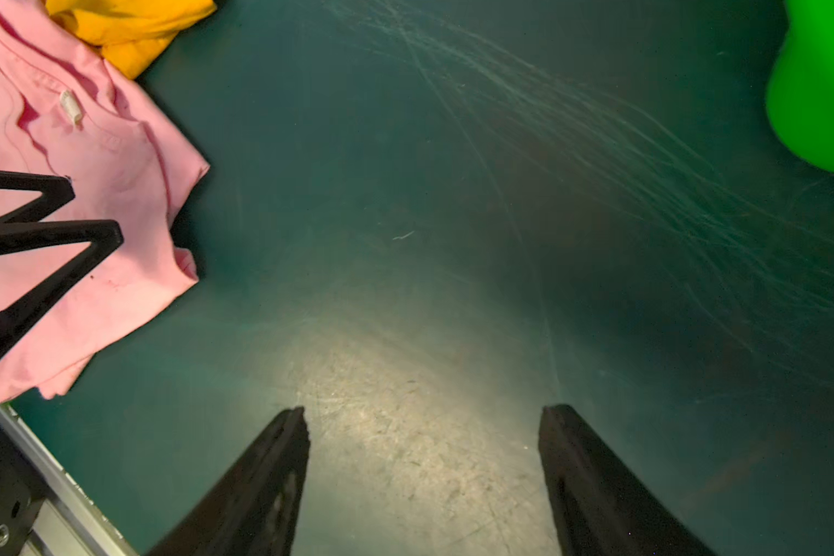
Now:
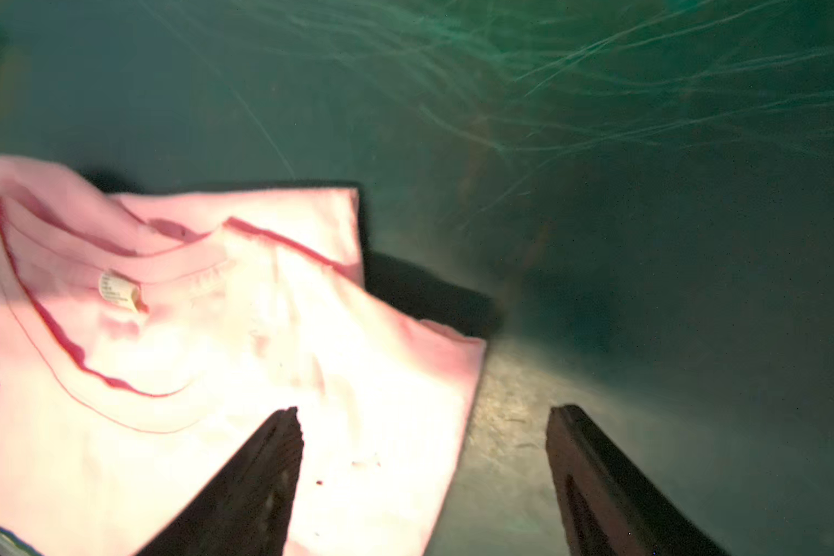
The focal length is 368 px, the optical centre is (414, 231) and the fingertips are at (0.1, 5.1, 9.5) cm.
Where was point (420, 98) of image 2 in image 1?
[687, 279]
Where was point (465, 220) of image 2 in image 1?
[702, 397]
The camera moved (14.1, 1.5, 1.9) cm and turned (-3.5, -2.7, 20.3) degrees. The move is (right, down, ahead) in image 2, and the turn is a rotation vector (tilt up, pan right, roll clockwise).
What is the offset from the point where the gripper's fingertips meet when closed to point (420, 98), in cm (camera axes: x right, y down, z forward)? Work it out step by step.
In image 1: (687, 279)
Lens distortion: small
With the camera's turn undone = (687, 279) rotated by (3.5, 2.7, -20.3) degrees = (711, 154)
Shift in x = 711 − 420 = 291 px
Pixels from centre = 711 − 414 = 297 px
Depth = (focal length × move right − pixels from centre × move ahead) ÷ shift = (368 × 14.1 − 297 × 1.9) ÷ 291 = (5188.8 − 564.3) ÷ 291 = 4624.5 ÷ 291 = 15.9 cm
Right of the camera ≈ 0.2 cm
Down from the camera ≈ -5.3 cm
Offset = (right, down, depth) − fingertips = (0.2, -5.3, 15.9) − (0.1, 5.1, 9.5) = (0.1, -10.4, 6.4) cm
Would closing now pinch that exact spot? no
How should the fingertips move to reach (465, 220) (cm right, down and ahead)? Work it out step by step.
In image 1: (702, 397)
Lens distortion: small
With the camera's turn undone = (702, 397) rotated by (3.5, 2.7, -20.3) degrees = (763, 263)
Shift in x = 763 − 465 = 298 px
Pixels from centre = 763 − 414 = 349 px
Depth = (focal length × move right − pixels from centre × move ahead) ÷ shift = (368 × 14.1 − 349 × 1.9) ÷ 298 = (5188.8 − 663.1) ÷ 298 = 4525.7 ÷ 298 = 15.2 cm
Right of the camera = (x − centre x) × depth ÷ focal length = (465 − 414) × 15.2 ÷ 368 = 2.1 cm
Down from the camera = (y − centre y) × depth ÷ focal length = (220 − 231) × 15.2 ÷ 368 = -0.5 cm
Offset = (right, down, depth) − fingertips = (2.1, -0.5, 15.2) − (0.1, 5.1, 9.5) = (2.0, -5.6, 5.7) cm
Would closing now pinch that exact spot? no
